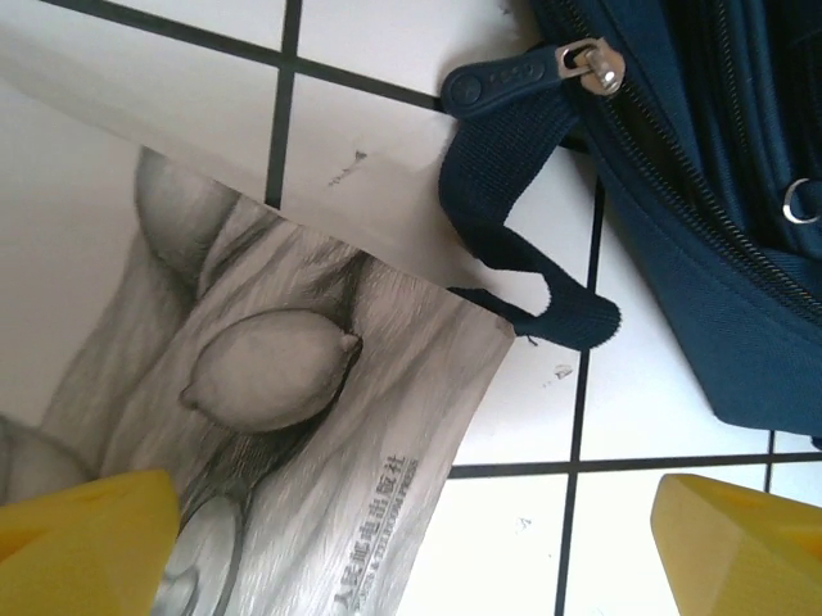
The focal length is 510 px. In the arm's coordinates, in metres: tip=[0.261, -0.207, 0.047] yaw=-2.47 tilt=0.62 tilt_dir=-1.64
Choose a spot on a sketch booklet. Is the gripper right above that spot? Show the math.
Sketch booklet: at (256, 424)
Spot straight below the gripper: (348, 443)
Error right in the image ≈ -0.023 m
Error up in the image ≈ 0.009 m
Image right, in the arm's axes = (cos(yaw), sin(yaw)) = (cos(-2.47), sin(-2.47)) = (-0.783, -0.622)
Image up, in the arm's axes = (-sin(yaw), cos(yaw)) = (0.622, -0.783)
Move = error right * image right + error up * image up = -0.023 * (-0.783, -0.622) + 0.009 * (0.622, -0.783) = (0.024, 0.007) m
New position = tip + move = (0.261, -0.207) + (0.024, 0.007) = (0.285, -0.200) m
Distance to move = sqrt(0.024^2 + 0.007^2) = 0.025 m
Lined up (within 0.02 m)? 0.025 >= 0.02, so no
